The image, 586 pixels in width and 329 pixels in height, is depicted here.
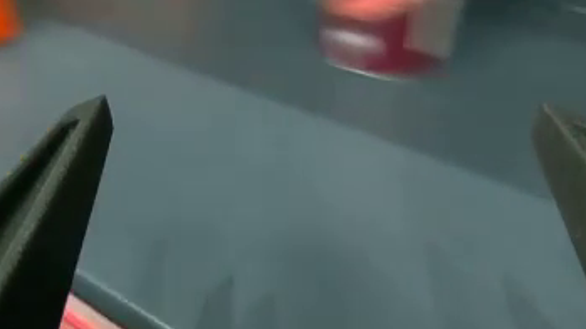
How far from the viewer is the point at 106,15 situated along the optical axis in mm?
351

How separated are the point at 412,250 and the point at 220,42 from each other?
177 millimetres

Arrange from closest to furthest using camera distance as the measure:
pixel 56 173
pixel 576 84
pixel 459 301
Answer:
pixel 56 173 < pixel 459 301 < pixel 576 84

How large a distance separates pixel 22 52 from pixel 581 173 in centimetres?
31.0

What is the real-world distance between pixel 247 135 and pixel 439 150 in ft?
0.30

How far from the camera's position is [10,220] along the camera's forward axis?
0.287 ft

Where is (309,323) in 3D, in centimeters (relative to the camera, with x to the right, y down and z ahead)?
(0.6, 5.6, 19.8)

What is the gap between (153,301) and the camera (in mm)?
202

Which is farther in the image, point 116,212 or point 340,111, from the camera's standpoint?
point 340,111

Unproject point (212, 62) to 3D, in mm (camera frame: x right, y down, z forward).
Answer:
(-46, -58, 311)

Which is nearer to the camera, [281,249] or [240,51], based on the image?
[281,249]

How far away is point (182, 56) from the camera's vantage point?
0.32m

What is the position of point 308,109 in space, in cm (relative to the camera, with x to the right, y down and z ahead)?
(0.8, -2.8, 28.2)

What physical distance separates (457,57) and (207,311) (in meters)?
0.21

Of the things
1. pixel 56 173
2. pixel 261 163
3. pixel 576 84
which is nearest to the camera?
pixel 56 173

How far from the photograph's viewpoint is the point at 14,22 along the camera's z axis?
34.4 cm

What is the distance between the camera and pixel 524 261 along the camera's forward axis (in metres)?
0.22

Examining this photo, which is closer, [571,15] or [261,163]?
[261,163]

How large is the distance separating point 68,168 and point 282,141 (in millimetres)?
173

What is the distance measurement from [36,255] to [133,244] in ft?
0.46

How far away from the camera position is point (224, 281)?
209 millimetres

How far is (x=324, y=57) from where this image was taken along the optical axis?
31.7cm

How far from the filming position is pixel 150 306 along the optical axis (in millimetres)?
201
